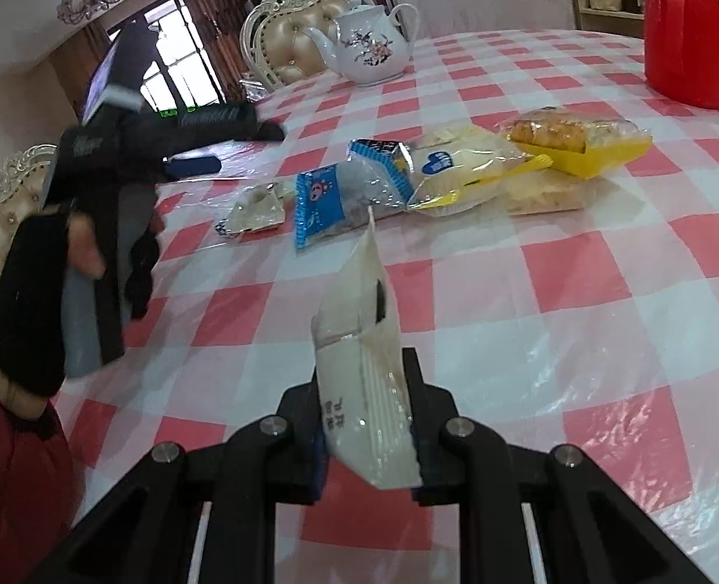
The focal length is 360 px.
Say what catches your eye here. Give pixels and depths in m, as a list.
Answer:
- checked table (626, 313): 0.146 m
- white sachet (364, 371): 0.092 m

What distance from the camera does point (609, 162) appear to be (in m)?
0.174

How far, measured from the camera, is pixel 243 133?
19.1cm

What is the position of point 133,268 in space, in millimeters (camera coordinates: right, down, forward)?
(-132, -11, 179)

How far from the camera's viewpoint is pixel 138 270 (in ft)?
0.598

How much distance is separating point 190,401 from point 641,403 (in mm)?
242

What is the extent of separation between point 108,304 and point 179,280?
5.37 inches

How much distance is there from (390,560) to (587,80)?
535mm

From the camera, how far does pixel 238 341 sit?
0.726 ft

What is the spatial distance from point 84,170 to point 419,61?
0.650 meters

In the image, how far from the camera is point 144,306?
0.616 ft

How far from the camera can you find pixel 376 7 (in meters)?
0.456

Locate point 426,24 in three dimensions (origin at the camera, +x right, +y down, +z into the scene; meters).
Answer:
(0.298, -1.197, 1.266)

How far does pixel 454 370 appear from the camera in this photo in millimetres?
163

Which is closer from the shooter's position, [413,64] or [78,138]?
[78,138]

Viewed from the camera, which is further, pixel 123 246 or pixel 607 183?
pixel 607 183

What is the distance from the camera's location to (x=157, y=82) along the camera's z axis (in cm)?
373.9

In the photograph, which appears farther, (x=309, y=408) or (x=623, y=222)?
(x=623, y=222)
